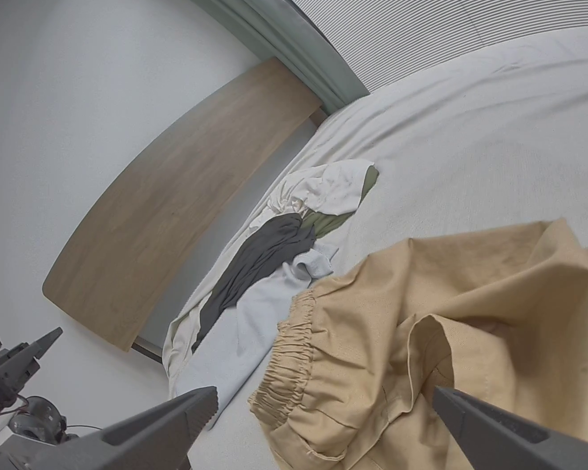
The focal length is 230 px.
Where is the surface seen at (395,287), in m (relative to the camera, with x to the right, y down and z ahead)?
(0.073, 0.036, 0.153)

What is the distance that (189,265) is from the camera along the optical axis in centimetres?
86.6

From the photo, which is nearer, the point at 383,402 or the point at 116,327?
the point at 383,402

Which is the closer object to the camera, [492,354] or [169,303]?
[492,354]

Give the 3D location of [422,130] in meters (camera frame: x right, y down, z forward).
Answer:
(0.251, -0.222, 0.412)

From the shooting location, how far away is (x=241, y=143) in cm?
100.1

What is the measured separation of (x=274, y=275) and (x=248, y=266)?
7.6 cm

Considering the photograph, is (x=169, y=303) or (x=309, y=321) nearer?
(x=309, y=321)

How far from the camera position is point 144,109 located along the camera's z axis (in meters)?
0.854

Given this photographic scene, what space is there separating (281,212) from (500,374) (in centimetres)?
50.8

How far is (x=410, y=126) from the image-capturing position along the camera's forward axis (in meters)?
0.460

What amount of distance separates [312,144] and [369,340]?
3.289 feet

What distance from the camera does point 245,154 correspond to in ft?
3.290

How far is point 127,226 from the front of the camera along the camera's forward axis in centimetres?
74.7

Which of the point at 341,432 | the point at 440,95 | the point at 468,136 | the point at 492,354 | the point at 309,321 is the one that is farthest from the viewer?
the point at 440,95

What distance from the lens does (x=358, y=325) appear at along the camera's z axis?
0.141 metres

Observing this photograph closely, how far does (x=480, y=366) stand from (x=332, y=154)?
68.8 cm

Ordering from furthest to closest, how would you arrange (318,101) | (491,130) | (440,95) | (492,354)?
(318,101), (440,95), (491,130), (492,354)

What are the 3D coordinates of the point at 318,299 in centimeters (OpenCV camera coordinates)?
(2.3, 6.4, 22.3)

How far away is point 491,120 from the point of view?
0.277 metres

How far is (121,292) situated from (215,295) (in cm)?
49.2

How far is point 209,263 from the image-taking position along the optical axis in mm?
905

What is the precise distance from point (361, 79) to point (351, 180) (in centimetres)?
100.4
